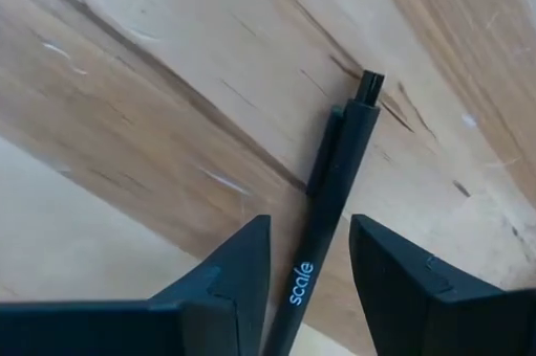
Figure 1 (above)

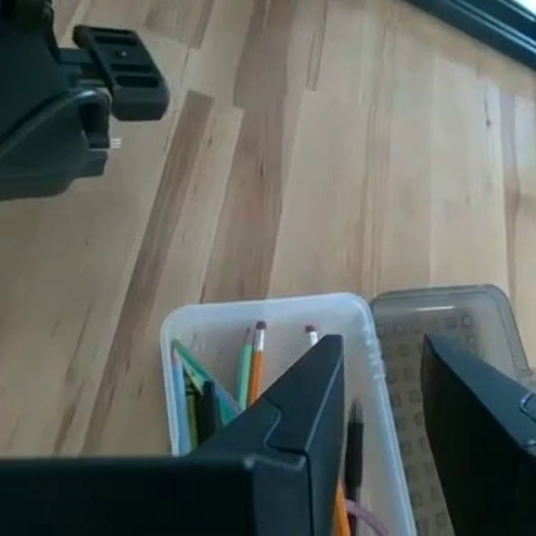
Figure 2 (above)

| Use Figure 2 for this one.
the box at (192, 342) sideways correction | Left 10 centimetres. |
